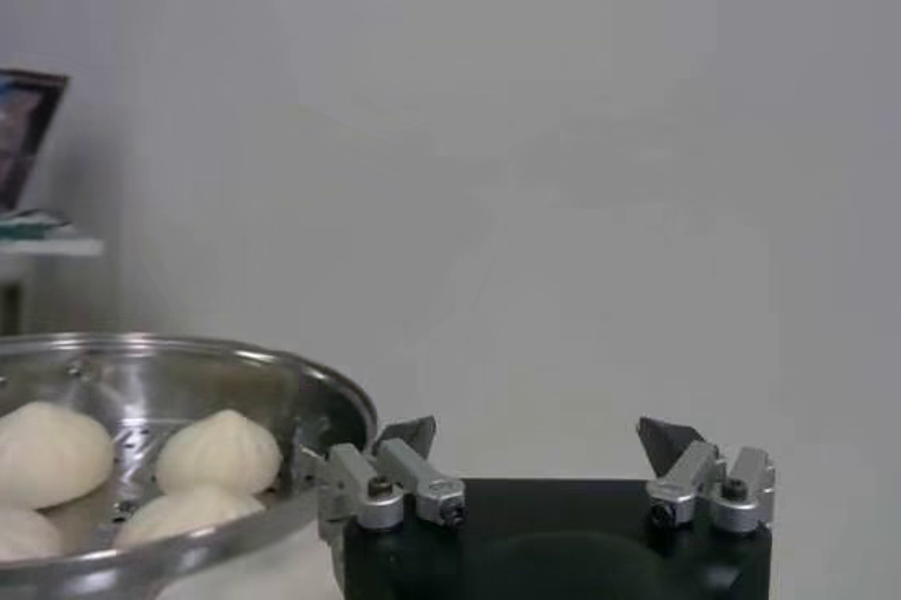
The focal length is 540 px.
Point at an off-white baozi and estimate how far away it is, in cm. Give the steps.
Position in the image: (48, 444)
Edge pixels: (49, 405), (49, 506)
Span in pixels = 506 - 405 = 101 px
Actual span ~ 6.5 cm
Depth = focal length * actual span / span in pixels = 540 * 6.5 / 101 = 34.8 cm
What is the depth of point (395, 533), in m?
0.139
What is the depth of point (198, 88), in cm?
89.1
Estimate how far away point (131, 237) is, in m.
1.022
